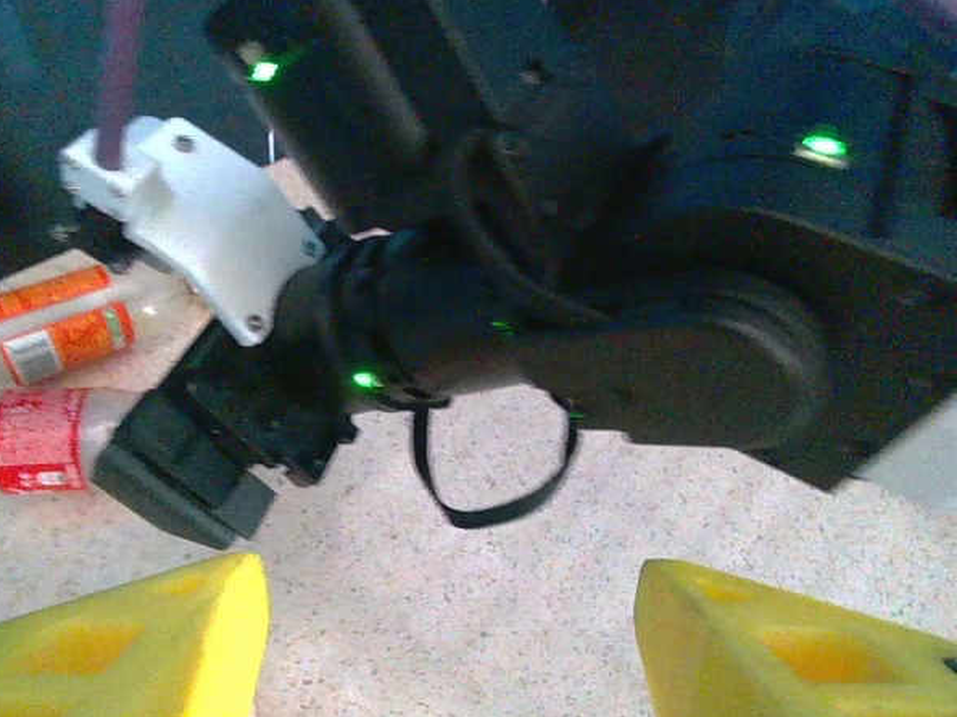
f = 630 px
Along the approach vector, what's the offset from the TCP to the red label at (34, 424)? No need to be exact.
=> That'd be 22 cm.
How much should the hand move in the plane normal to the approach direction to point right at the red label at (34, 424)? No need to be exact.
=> Move the gripper 23 cm left and 12 cm down.
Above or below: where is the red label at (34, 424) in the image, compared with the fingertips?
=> In the image, the red label at (34, 424) is above the fingertips.
